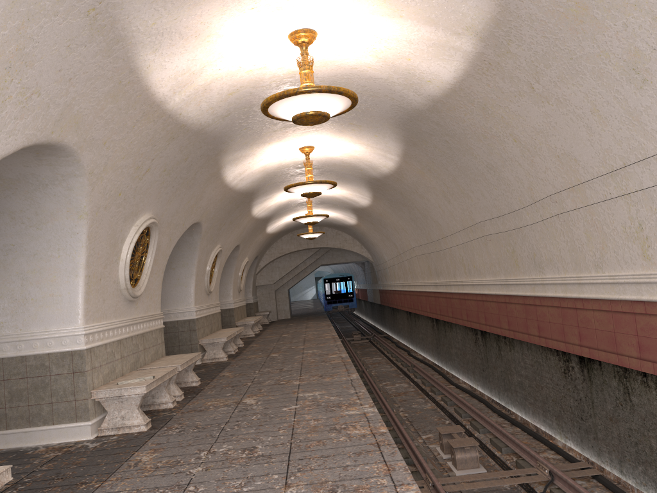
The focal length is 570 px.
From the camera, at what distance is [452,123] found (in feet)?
24.4

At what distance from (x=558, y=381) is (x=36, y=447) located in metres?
6.35

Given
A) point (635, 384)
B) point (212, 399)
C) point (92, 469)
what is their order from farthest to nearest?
point (212, 399) → point (635, 384) → point (92, 469)

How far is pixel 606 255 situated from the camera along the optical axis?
578 cm

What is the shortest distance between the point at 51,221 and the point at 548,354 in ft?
21.2

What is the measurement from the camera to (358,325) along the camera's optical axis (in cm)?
3139

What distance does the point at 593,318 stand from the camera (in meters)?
6.24

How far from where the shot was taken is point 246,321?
18386 mm

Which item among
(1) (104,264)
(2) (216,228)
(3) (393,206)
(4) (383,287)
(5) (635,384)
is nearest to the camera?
(5) (635,384)

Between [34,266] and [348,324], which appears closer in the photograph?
[34,266]

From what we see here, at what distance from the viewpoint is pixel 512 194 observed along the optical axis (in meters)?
7.55

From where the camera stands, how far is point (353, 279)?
37.8 metres

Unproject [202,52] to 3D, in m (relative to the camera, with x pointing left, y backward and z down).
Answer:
(1.24, -5.59, -1.90)

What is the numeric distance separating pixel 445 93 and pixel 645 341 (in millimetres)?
3440

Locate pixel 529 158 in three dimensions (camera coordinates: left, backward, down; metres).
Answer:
(-2.31, -6.57, -1.02)

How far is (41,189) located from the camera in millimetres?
5717

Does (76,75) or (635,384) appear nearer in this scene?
(76,75)

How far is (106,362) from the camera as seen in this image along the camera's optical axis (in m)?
6.87

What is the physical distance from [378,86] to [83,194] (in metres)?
3.80

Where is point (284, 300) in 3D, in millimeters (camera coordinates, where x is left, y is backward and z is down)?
(2105, -27249, 2596)

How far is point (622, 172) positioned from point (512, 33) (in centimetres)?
157

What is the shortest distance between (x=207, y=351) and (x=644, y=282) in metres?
9.28

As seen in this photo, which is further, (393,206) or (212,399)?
(393,206)
